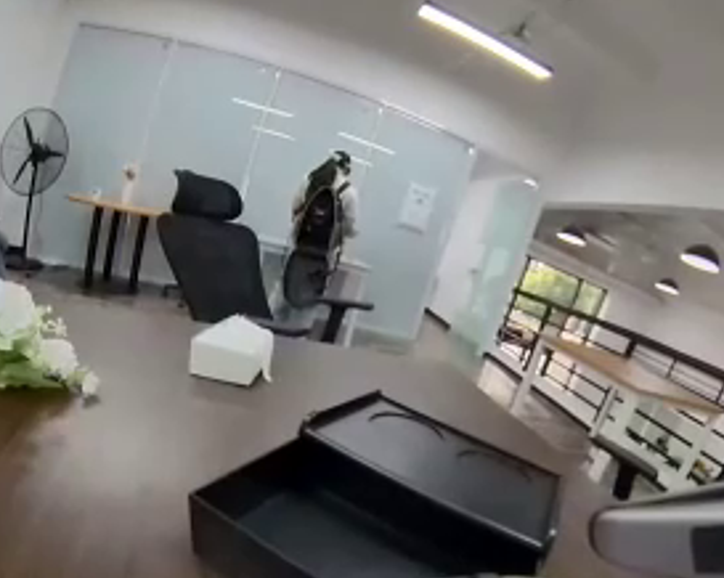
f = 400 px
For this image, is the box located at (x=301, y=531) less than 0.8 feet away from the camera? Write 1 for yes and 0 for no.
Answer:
0
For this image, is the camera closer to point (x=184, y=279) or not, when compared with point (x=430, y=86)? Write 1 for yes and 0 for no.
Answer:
1
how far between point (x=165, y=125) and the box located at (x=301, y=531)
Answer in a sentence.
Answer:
Taking depth into account, point (x=165, y=125) and the box located at (x=301, y=531) are 14 feet apart.
